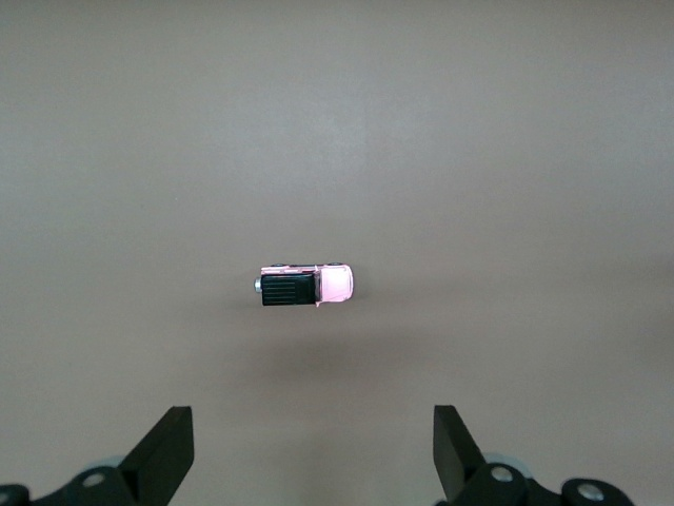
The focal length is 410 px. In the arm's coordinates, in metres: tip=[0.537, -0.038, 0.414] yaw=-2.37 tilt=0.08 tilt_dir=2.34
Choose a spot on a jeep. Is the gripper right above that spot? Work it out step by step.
Jeep: pixel (305, 286)
Where the gripper would land: (333, 251)
Gap right in the picture ~ -0.036 m
Gap up in the picture ~ -0.037 m
Picture right, in the arm's axes = (cos(yaw), sin(yaw)) = (cos(-2.37), sin(-2.37)) = (-0.717, -0.697)
Picture up, in the arm's axes = (-sin(yaw), cos(yaw)) = (0.697, -0.717)
Move = gap right * picture right + gap up * picture up = -0.036 * (-0.717, -0.697) + (-0.037) * (0.697, -0.717) = (0.000, 0.052) m
New position = tip + move = (0.537, -0.038) + (0.000, 0.052) = (0.537, 0.014) m
Length of the move = sqrt(0.000**2 + 0.052**2) = 0.052 m
Lined up (within 0.02 m)? 0.052 >= 0.02, so no
